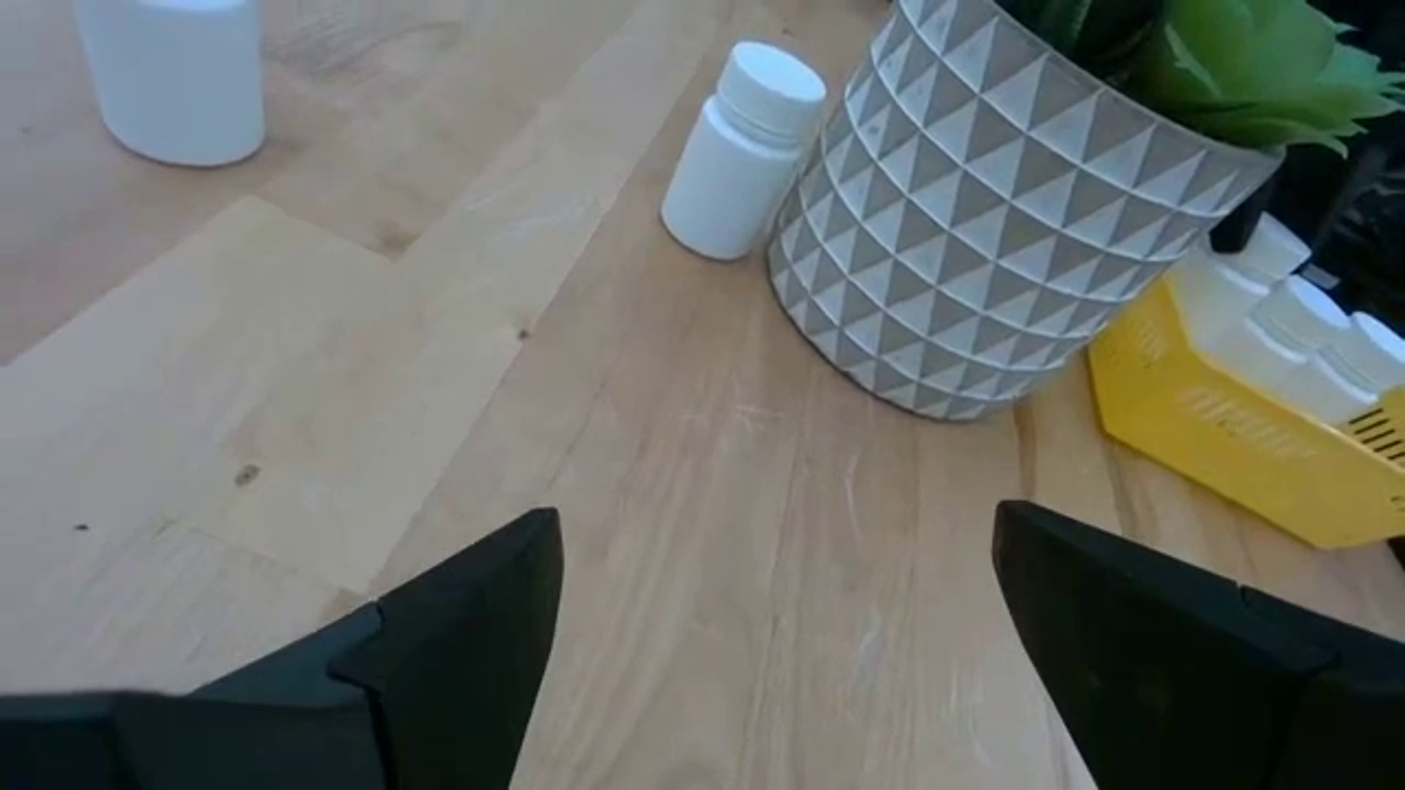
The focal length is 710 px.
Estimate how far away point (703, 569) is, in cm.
19.5
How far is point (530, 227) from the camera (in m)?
0.252
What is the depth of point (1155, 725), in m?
0.073
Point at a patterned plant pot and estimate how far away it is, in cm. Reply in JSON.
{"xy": [1002, 196], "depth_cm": 20.5}
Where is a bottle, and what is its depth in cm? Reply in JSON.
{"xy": [743, 150], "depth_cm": 24.5}
